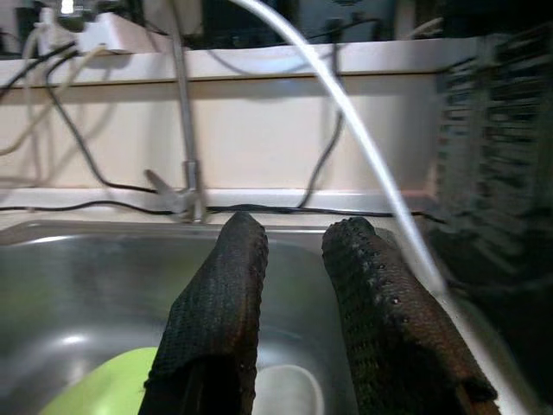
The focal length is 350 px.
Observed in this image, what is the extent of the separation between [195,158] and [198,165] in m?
0.01

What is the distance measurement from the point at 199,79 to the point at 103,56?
0.14 m

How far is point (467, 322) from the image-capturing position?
26.5cm

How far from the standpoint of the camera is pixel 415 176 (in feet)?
1.62

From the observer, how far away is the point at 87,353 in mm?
479

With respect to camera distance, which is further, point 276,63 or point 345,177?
point 345,177

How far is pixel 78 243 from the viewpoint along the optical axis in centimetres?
47.6

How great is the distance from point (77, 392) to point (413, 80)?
1.887 feet

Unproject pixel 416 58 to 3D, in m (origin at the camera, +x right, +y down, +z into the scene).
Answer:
(0.173, -0.177, 0.432)

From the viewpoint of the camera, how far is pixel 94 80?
495 mm

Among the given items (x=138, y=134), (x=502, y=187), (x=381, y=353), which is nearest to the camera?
(x=381, y=353)

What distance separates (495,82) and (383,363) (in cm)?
30.1

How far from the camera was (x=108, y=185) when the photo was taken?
1.829 feet

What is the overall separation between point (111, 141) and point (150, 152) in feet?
0.23

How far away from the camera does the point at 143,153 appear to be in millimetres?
547

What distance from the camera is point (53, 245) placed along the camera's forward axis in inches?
18.38

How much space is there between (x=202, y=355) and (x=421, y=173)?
49.0 centimetres

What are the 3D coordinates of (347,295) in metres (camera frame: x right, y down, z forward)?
(0.016, 0.023, 0.082)

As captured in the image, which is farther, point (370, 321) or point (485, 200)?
point (485, 200)

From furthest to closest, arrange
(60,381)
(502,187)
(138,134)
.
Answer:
1. (138,134)
2. (60,381)
3. (502,187)

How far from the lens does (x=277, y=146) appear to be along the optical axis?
0.51 m

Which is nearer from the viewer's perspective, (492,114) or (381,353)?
(381,353)

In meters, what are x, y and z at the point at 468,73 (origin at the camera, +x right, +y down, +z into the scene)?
(0.183, -0.121, 0.331)
